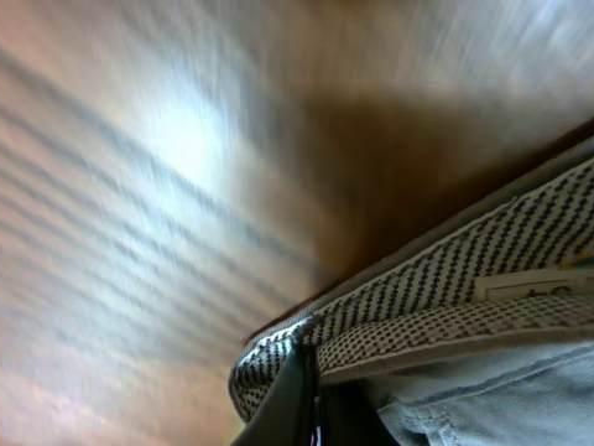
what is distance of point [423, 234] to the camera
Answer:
6.9 centimetres
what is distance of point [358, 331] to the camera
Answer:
8.4 centimetres
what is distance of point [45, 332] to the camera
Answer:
11.0 centimetres
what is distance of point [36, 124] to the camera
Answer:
6.8 centimetres
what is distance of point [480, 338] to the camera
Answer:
7.0 centimetres
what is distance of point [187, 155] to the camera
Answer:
6.7 centimetres
